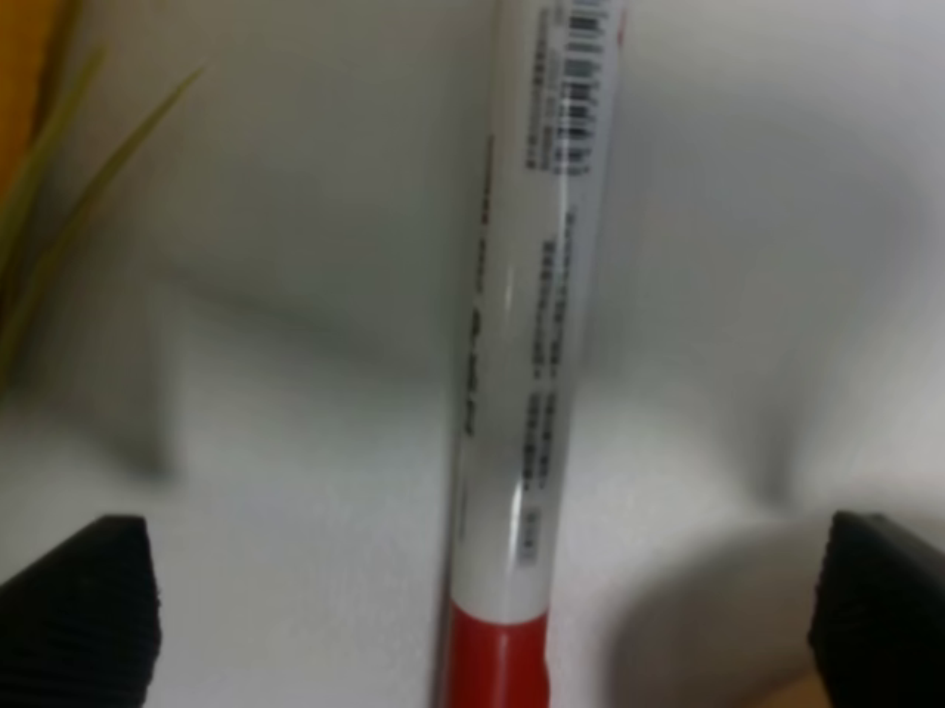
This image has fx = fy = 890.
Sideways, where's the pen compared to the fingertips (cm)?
0.3 to the right
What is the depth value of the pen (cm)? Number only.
12.2
